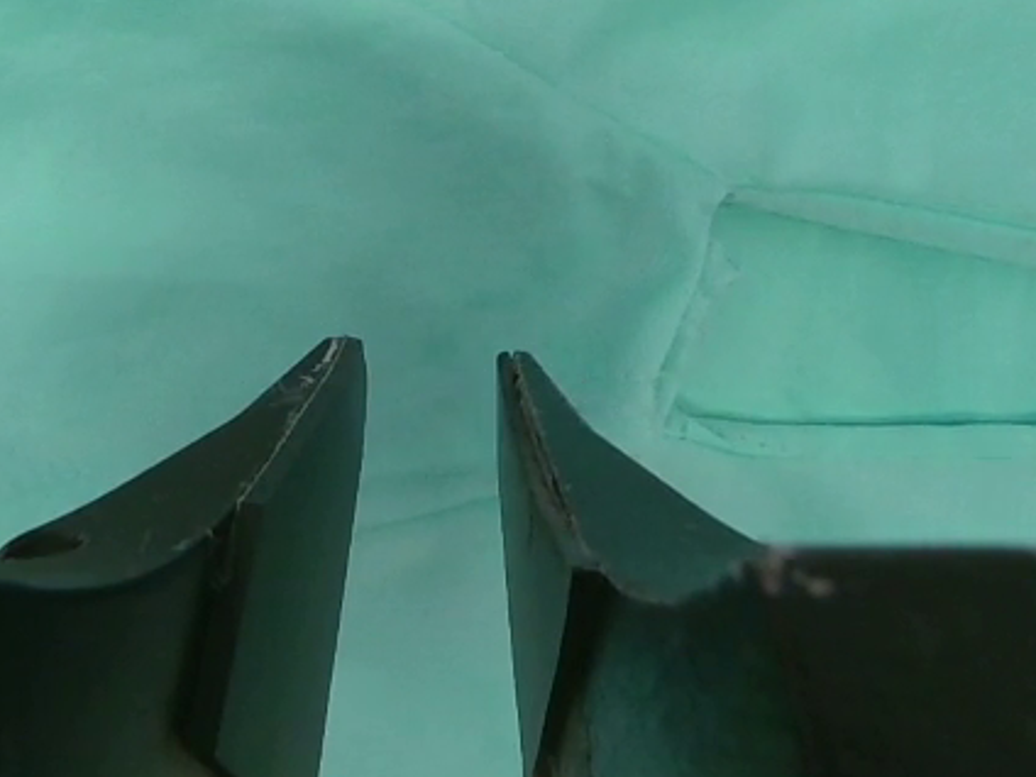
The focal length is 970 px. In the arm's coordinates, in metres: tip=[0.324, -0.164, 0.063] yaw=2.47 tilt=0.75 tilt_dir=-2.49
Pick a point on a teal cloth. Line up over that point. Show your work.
Teal cloth: pixel (167, 25)
Where the gripper would land: (386, 305)
Error right in the picture ≈ -0.041 m
Error up in the picture ≈ 0.054 m
Picture right, in the arm's axes = (cos(yaw), sin(yaw)) = (cos(2.47), sin(2.47)) = (-0.783, 0.622)
Picture up, in the arm's axes = (-sin(yaw), cos(yaw)) = (-0.622, -0.783)
Move = error right × picture right + error up × picture up = -0.041 × (-0.783, 0.622) + 0.054 × (-0.622, -0.783) = (-0.001, -0.068) m
New position = tip + move = (0.324, -0.164) + (-0.001, -0.068) = (0.323, -0.232) m
Length of the move = √((-0.001)² + (-0.068)²) = 0.068 m
Lined up already (within 0.02 m)? 0.068 ≥ 0.02, so no
